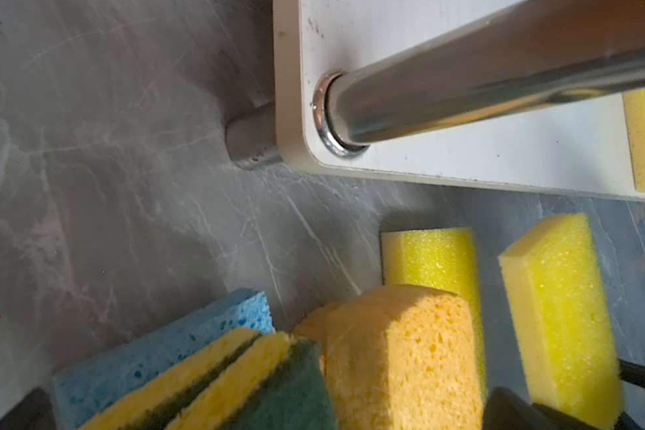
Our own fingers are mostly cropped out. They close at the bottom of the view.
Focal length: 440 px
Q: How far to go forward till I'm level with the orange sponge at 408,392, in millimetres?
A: Approximately 51 mm.
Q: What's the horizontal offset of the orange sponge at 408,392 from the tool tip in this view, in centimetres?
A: Roughly 5.3 cm right.
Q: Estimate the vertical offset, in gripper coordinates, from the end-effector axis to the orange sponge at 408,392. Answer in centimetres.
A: The gripper should go 6.0 cm down.
